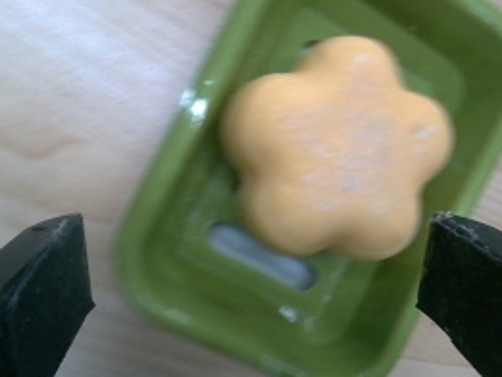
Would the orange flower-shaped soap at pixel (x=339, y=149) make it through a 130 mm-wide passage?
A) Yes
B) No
A
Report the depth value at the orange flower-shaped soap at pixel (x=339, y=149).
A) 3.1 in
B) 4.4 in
B
